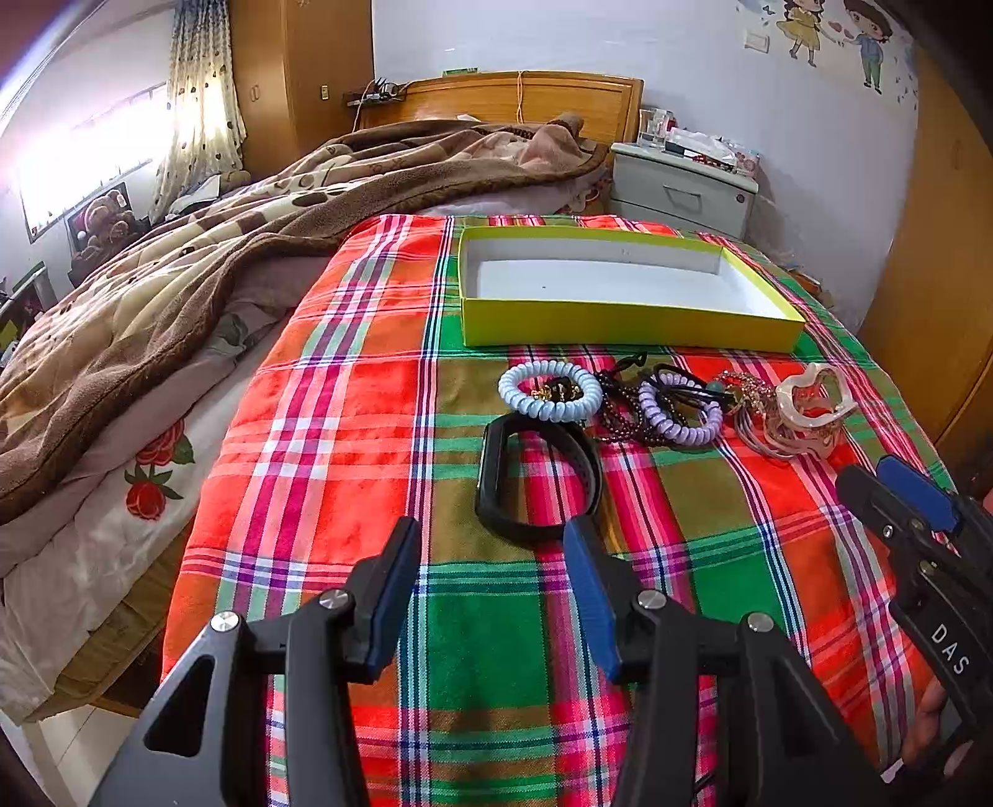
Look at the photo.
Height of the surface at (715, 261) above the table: 1.6 cm
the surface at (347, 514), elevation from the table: 0.0 cm
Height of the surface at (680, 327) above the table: 1.5 cm
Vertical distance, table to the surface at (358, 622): 6.0 cm
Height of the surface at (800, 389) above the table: 2.7 cm
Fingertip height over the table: 2.1 cm
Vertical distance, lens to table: 14.1 cm
